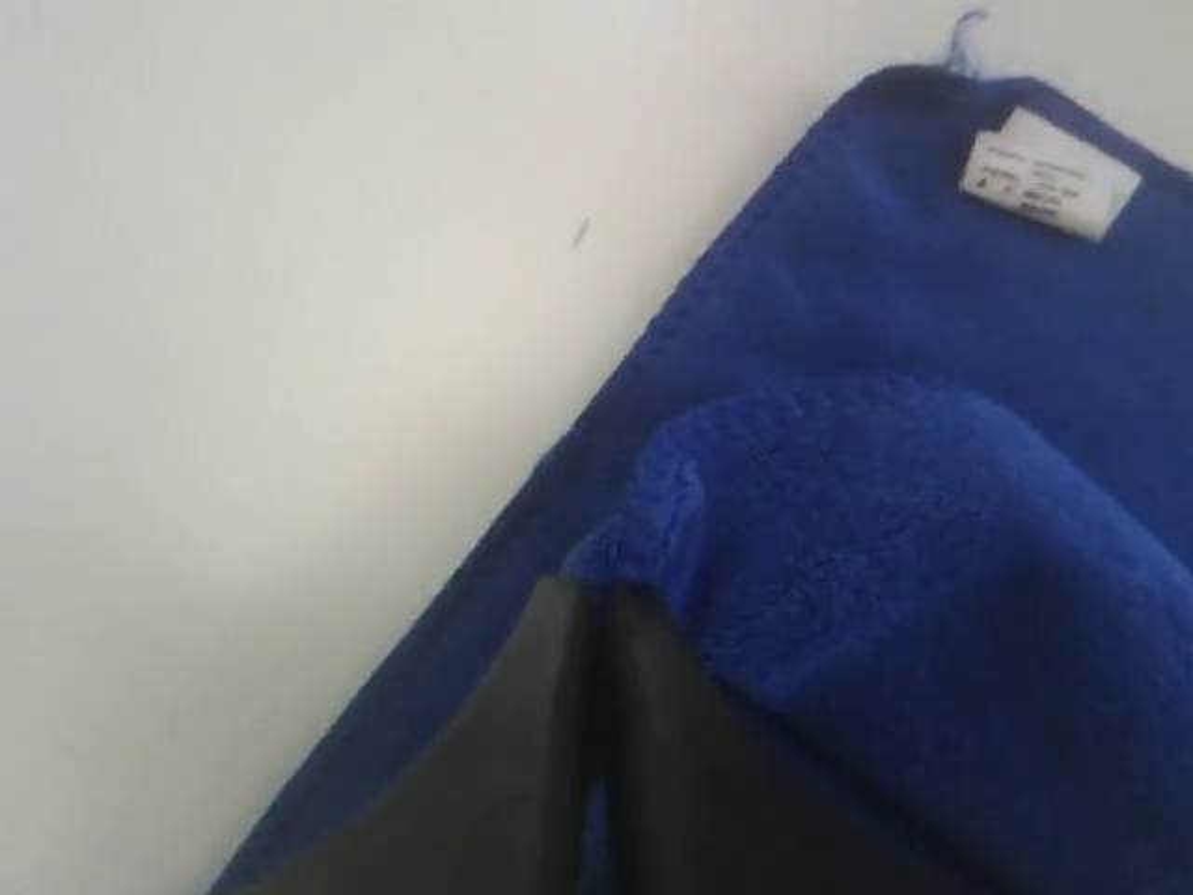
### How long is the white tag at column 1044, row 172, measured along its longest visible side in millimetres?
30 mm

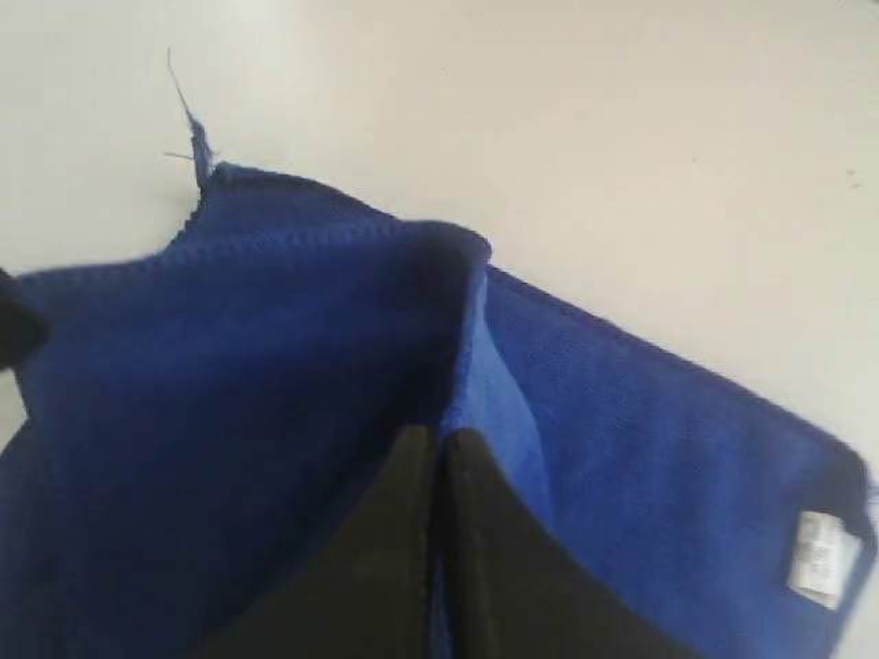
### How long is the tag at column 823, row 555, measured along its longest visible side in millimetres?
29 mm

